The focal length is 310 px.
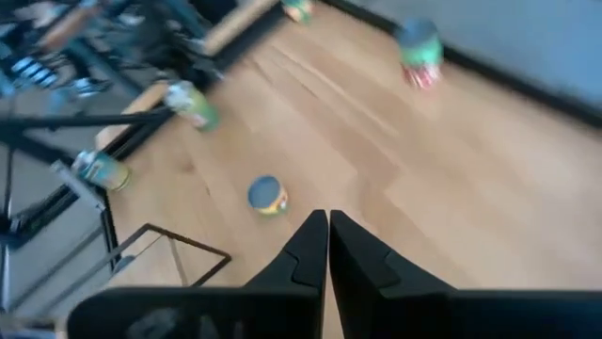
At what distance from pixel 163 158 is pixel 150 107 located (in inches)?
6.67

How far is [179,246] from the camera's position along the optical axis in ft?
1.899

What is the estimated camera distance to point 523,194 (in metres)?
0.383

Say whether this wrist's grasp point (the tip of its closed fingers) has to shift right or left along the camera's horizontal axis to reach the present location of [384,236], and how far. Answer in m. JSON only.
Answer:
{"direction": "right", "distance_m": 0.106}

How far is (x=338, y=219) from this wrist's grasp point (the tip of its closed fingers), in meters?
0.016

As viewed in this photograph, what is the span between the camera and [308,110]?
59.4 centimetres

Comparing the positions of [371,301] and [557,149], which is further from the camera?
[557,149]

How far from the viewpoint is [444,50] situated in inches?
20.53

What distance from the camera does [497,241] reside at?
14.67 inches

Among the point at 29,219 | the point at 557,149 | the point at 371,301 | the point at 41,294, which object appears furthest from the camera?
the point at 29,219

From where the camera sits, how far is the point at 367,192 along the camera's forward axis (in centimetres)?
47.1

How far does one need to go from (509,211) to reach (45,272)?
0.926 metres

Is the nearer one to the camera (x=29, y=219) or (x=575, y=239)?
(x=575, y=239)

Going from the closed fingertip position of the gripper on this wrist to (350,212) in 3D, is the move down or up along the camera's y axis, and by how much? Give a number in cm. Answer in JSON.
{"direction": "down", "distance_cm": 4.9}

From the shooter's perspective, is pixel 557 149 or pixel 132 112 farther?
pixel 132 112

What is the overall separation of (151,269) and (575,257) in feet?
1.630

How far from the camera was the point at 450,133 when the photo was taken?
0.458 metres

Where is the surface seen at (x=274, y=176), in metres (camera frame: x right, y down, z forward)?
(-0.049, 0.015, 0.558)

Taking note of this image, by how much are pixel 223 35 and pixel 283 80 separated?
0.916ft

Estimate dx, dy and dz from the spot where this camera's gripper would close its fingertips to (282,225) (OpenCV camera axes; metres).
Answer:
(-0.041, 0.076, 0.398)

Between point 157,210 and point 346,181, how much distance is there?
41.4 centimetres

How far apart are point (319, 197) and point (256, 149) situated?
0.180 m

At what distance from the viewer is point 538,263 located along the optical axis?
13.64 inches

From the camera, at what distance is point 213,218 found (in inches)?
22.60

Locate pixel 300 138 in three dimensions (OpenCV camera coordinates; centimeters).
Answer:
(-0.1, -5.5, 57.2)

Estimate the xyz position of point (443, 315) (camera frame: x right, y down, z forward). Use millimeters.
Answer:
(18, 19, 38)

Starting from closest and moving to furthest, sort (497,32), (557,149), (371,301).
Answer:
(371,301)
(557,149)
(497,32)
